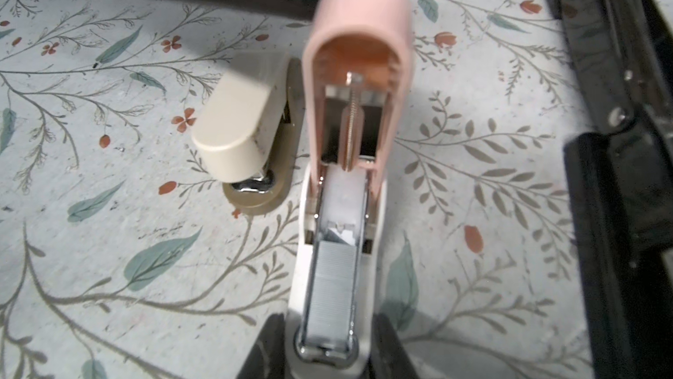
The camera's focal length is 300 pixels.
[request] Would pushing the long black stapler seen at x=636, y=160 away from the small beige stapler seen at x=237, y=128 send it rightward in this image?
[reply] yes
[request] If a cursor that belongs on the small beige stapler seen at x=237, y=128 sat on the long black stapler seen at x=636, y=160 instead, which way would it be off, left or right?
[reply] right
